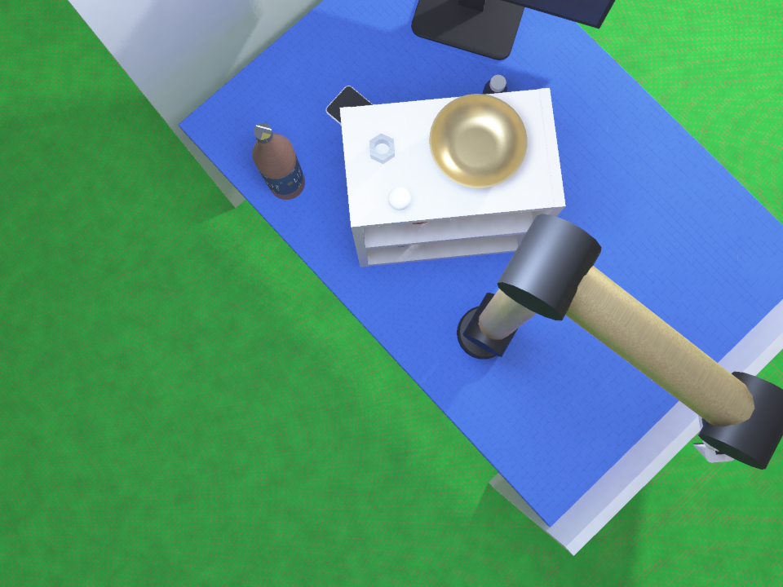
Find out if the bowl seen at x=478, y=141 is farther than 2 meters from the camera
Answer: no
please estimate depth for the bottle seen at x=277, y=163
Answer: 1.37 meters
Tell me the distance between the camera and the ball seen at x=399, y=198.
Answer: 1.17 meters
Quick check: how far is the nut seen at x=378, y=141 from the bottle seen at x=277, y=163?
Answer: 0.25 meters
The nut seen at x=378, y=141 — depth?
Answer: 1.20 meters
